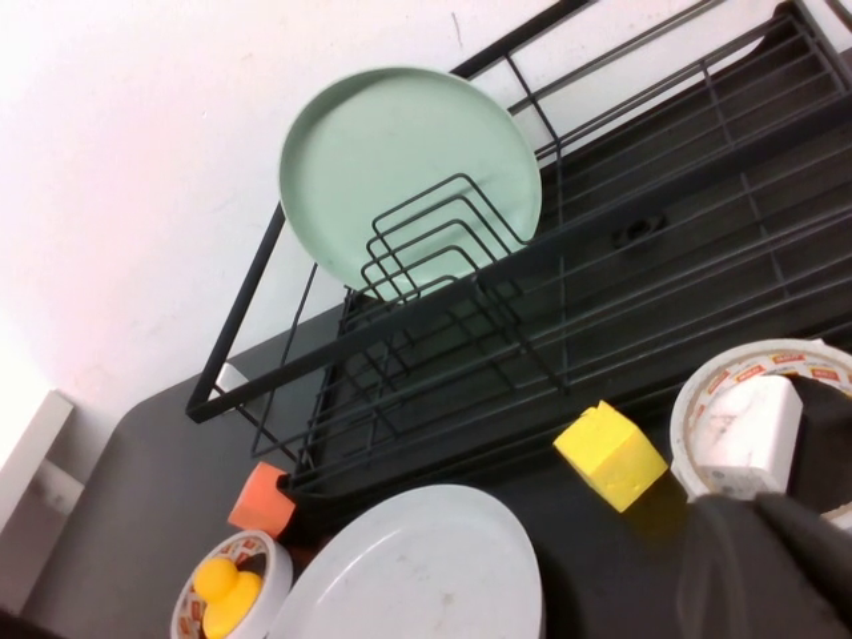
Query: Does a push to the right in the image carry the yellow cube @ 605,446 away from or toward the white tape roll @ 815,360?
Result: toward
Query: Leave the leftmost of the two items and take the other. Which one gets taken, the yellow cube @ 605,446 or the white tape roll?
Result: the white tape roll
Query: Which half of the photo would a careless crop have to discard to lose the part of the rack @ 694,238, left or right?
Result: right
Query: If a pan meant to centre the rack @ 694,238 went the wrong way, which edge of the view would the rack @ 694,238 drift toward, left or right?
Result: right
